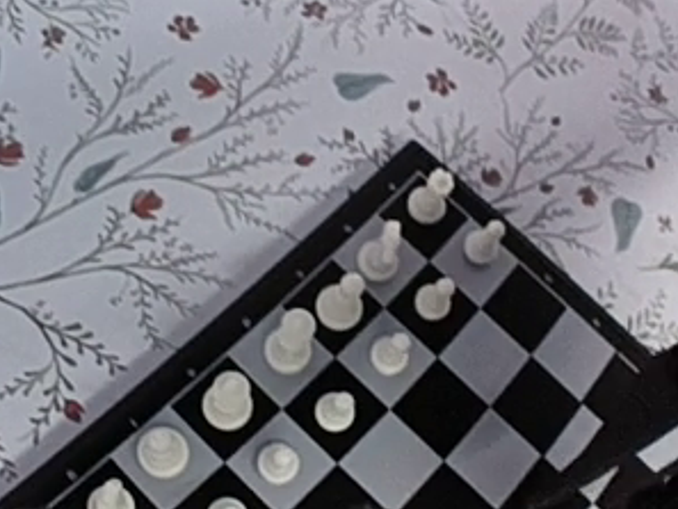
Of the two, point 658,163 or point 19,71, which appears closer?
point 19,71

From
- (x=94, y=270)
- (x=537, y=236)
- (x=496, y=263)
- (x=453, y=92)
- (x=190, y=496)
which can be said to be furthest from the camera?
(x=453, y=92)

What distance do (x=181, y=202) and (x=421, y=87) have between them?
144mm

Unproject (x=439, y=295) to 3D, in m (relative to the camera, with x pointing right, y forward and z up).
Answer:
(0.042, 0.326, -0.017)

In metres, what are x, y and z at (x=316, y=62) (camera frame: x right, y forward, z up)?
(-0.011, 0.404, 0.101)

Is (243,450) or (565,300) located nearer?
(243,450)

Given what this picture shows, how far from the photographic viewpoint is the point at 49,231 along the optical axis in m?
0.339

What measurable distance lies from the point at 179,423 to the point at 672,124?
327mm

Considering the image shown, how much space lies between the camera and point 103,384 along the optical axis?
31.7 cm

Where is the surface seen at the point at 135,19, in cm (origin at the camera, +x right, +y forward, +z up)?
(-10.8, 39.5, 12.6)

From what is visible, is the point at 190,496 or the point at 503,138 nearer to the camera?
the point at 190,496

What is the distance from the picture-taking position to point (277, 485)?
29.9 centimetres

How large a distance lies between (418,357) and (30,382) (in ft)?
0.541

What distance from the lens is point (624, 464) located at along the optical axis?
0.236 metres

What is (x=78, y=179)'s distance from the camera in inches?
13.85

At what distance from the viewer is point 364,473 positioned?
0.307m

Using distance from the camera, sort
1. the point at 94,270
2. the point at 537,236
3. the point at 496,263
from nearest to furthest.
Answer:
1. the point at 94,270
2. the point at 496,263
3. the point at 537,236

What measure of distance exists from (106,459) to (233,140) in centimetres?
16.7

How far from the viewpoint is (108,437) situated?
0.294 metres

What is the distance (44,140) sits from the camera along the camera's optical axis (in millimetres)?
356

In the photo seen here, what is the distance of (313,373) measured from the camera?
1.047 feet

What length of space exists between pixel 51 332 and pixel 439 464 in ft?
0.570

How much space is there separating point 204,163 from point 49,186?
75 millimetres
